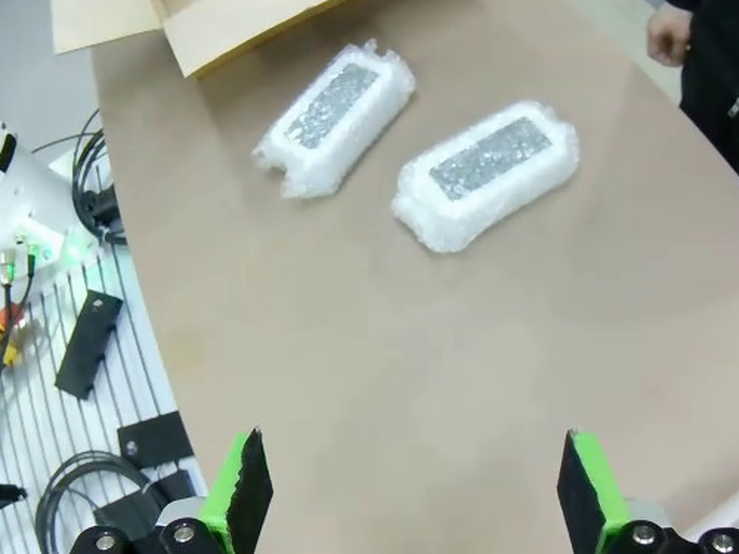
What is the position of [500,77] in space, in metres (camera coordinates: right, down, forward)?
(0.137, -0.213, 0.534)

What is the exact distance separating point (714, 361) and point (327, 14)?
58.0cm

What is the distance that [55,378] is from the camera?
661 mm

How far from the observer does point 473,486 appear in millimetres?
400

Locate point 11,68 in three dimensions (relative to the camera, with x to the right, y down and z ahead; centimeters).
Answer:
(-172.9, -100.7, 204.5)

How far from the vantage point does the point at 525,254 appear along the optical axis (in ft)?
1.514

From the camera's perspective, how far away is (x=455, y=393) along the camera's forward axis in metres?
0.430

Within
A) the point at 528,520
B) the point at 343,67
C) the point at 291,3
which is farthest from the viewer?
the point at 343,67

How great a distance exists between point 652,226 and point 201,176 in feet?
1.509

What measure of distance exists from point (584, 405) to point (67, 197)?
2.396 ft

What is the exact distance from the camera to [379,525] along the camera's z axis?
1.319 ft

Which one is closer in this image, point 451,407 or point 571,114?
point 451,407

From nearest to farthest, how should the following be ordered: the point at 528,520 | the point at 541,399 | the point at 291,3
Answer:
the point at 528,520 → the point at 541,399 → the point at 291,3

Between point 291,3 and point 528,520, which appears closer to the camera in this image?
point 528,520

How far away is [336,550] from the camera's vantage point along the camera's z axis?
400mm

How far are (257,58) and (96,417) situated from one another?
50.1 cm

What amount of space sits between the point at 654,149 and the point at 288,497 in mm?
473

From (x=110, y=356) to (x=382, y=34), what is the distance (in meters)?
0.536

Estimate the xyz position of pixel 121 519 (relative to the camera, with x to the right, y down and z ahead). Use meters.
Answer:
(-0.301, 0.288, 0.554)

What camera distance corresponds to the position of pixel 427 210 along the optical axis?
44.2cm

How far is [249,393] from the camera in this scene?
1.512ft

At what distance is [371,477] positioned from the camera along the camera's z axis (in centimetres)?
41.7

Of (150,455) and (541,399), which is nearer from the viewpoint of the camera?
(541,399)
